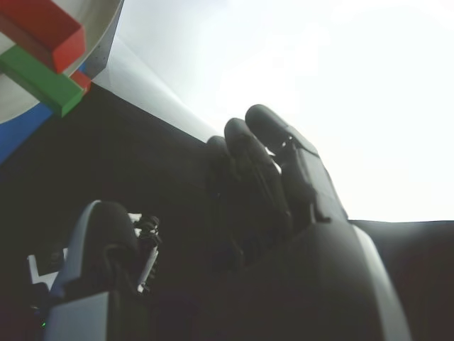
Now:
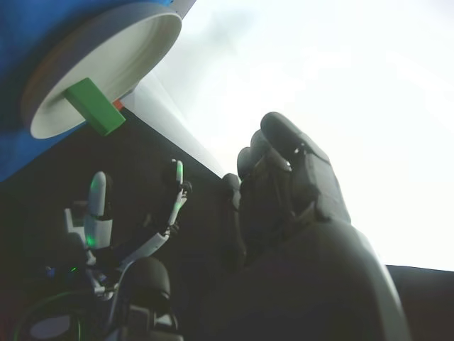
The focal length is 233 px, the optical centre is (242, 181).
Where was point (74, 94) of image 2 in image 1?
[8, 64]
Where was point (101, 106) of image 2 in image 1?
[49, 76]
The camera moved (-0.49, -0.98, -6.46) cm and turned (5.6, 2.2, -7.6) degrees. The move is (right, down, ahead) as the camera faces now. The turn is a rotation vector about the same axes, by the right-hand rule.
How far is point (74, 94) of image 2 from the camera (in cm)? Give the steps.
Match in image 1: (8, 64)
Lens distortion: too large to triangulate
Estimated depth ≈ 26.5 cm
